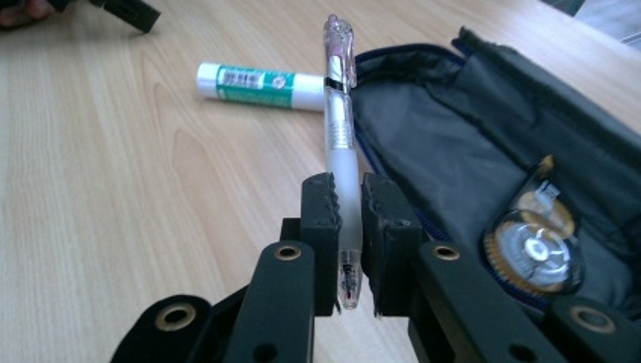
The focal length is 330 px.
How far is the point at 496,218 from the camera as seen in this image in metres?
0.187

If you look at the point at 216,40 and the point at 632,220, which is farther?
the point at 216,40

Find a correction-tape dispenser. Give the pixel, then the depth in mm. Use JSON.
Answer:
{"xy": [534, 253], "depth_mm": 165}

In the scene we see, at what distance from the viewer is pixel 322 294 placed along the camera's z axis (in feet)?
0.259

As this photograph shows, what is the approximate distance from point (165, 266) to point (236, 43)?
0.223 metres

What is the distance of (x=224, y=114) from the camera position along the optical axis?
0.247 m

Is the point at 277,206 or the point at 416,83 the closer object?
the point at 277,206

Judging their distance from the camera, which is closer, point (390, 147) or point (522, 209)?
point (522, 209)

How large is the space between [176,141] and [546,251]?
0.232 metres

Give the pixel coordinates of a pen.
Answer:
(339, 114)

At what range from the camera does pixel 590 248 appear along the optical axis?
187mm

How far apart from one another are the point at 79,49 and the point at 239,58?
0.458 feet

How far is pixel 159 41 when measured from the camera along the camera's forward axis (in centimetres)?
30.0

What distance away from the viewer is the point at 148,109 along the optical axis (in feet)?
0.801

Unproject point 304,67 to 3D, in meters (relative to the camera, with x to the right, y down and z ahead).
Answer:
(-0.013, -0.102, 0.290)

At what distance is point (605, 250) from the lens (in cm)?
18.7

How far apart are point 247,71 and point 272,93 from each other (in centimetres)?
2.4

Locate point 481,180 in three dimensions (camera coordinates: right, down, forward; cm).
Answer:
(10.6, -0.1, 21.3)

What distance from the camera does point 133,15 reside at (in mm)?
286
